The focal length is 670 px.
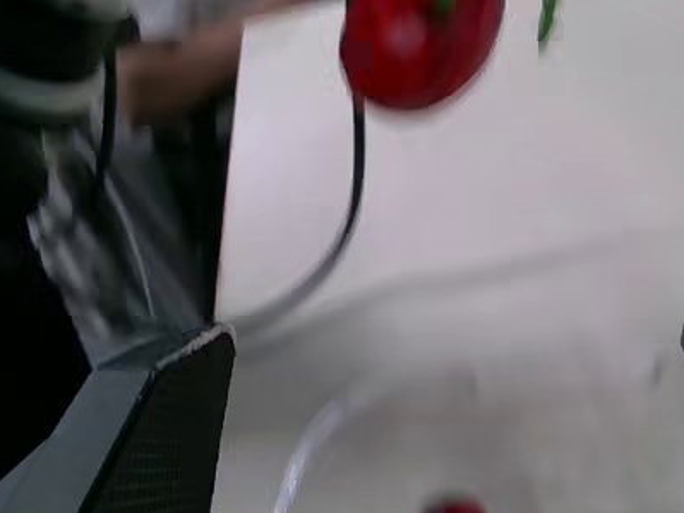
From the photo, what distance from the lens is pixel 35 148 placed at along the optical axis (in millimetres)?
292

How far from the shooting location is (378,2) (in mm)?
114

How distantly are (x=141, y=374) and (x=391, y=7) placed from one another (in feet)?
0.238

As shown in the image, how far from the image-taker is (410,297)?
32.1cm

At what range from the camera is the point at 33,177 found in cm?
29.4

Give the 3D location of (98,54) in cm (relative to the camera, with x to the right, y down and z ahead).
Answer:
(-9.4, -7.9, 27.5)

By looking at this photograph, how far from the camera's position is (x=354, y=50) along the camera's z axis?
0.119 m

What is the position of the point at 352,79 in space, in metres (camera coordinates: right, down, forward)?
(0.002, -0.032, 0.123)

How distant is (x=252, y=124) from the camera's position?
19.37 inches

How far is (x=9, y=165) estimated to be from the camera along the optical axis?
0.933 ft

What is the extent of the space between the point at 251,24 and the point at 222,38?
0.173 meters

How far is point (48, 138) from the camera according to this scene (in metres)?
0.296

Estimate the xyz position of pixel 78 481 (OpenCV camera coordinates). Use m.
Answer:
(-0.023, 0.020, 0.061)

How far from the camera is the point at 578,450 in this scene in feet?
0.784
